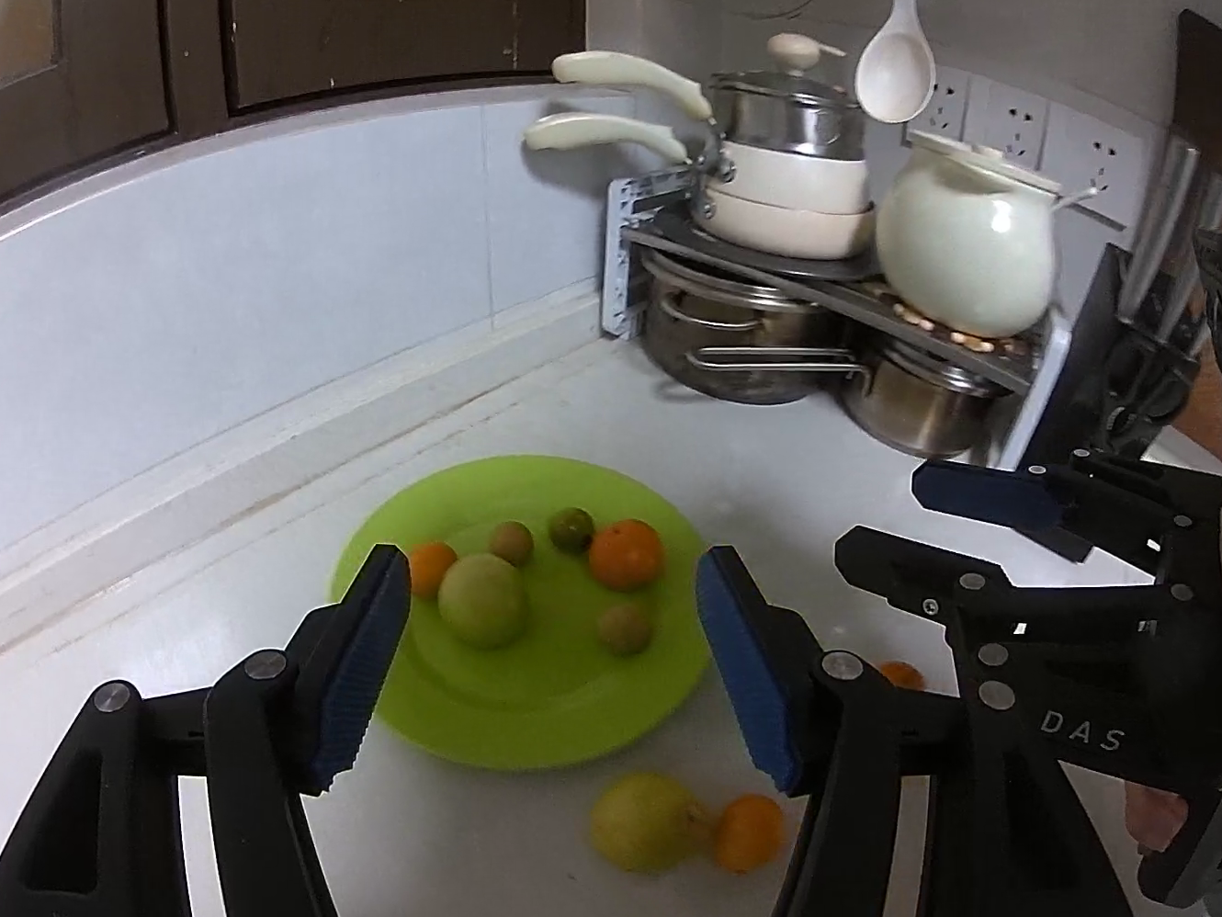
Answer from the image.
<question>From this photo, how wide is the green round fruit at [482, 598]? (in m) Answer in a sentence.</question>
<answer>Edge to edge, the green round fruit at [482, 598] spans 0.046 m.</answer>
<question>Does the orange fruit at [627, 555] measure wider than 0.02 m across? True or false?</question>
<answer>True.</answer>
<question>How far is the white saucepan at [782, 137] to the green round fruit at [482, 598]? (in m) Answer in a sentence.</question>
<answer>The vector from the white saucepan at [782, 137] to the green round fruit at [482, 598] has a length of 0.396 m.</answer>
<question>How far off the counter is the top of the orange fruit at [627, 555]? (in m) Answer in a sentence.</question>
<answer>The top of the orange fruit at [627, 555] is 0.041 m above the counter.</answer>
